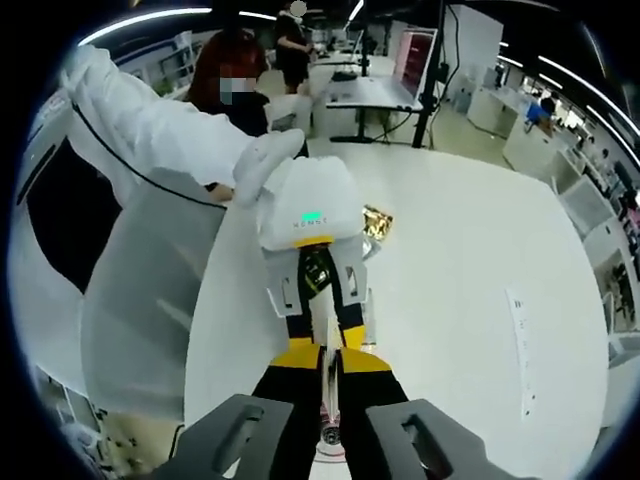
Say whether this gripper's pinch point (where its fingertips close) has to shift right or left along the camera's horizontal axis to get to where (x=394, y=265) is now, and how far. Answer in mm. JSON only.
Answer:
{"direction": "right", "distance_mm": 92}

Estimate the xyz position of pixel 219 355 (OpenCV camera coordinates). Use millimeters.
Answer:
(-174, 162, 260)

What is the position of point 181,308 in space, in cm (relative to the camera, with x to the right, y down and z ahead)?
(-27.1, 10.5, 29.6)

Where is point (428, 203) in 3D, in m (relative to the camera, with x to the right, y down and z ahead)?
(0.210, -0.102, 0.427)

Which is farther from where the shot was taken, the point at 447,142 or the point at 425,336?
the point at 447,142

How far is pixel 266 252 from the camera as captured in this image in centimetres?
17.4

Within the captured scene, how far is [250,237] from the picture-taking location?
0.38 meters

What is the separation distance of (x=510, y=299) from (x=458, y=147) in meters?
2.57

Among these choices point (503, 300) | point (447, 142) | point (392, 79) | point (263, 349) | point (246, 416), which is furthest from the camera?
point (447, 142)

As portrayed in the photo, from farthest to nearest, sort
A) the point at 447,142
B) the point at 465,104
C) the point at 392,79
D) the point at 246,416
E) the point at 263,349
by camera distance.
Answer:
the point at 465,104, the point at 447,142, the point at 392,79, the point at 263,349, the point at 246,416

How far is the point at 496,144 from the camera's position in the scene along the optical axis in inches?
91.64

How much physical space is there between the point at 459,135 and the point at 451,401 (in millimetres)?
3239

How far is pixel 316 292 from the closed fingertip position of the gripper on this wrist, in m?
0.20

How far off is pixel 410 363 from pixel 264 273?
0.884 ft

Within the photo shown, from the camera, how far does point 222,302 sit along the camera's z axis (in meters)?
0.31

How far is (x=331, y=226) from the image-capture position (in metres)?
0.12

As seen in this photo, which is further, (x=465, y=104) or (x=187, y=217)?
(x=465, y=104)

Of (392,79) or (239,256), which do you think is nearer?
(239,256)

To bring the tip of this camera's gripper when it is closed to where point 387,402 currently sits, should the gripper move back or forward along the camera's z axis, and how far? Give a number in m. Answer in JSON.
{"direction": "back", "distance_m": 0.067}

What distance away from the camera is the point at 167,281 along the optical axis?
10.90 inches

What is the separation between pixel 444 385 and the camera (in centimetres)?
23.4

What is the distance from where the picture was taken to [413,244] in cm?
36.8

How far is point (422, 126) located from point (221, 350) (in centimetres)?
87.1

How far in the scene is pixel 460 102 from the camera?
277.2cm

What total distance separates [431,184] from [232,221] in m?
0.47

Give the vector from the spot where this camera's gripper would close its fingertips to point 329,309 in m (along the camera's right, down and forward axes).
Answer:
(-0.017, 0.034, 0.178)

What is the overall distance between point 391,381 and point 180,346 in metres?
0.37
